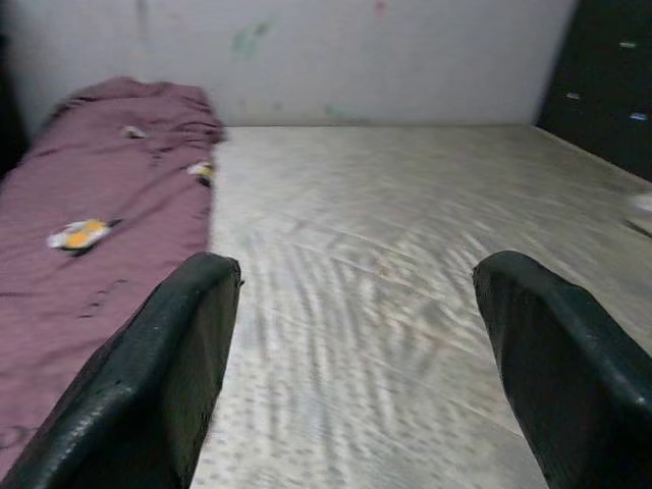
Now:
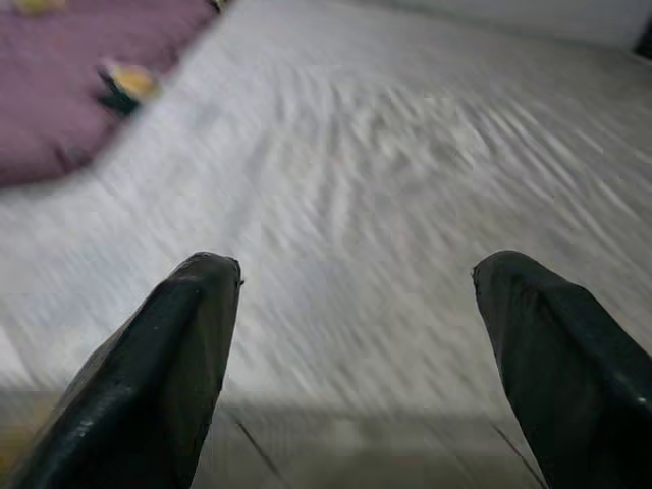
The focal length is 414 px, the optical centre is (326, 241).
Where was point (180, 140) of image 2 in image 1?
[265, 359]
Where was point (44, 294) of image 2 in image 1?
out of view
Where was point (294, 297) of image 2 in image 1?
out of view
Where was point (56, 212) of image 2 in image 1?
[222, 469]
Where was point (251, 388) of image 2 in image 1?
out of view
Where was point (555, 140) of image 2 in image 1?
hidden
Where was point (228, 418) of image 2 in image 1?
out of view
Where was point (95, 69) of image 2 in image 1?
hidden
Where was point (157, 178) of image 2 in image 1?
[269, 410]
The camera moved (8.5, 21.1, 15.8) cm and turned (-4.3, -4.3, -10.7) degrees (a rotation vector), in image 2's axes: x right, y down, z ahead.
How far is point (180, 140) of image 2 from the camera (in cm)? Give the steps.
In image 1: (265, 359)
Lens distortion: small
Corrected for the turn = (265, 359) rotated by (4.3, 4.3, 10.7) degrees = (280, 315)
Disparity in y = 315 − 140 = 175 px
Pixels from centre = 315 − 241 = 74 px
Depth = (focal length × move down − pixels from centre × move ahead) / disparity = (414 × 21.1 − 74 × 15.8) / 175 = (8735.4 − 1169.2) / 175 = 7566.2 / 175 = 43.2 cm
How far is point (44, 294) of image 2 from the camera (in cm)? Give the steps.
In image 1: out of view, so can't triangulate
Depth ≈ 25.1 cm
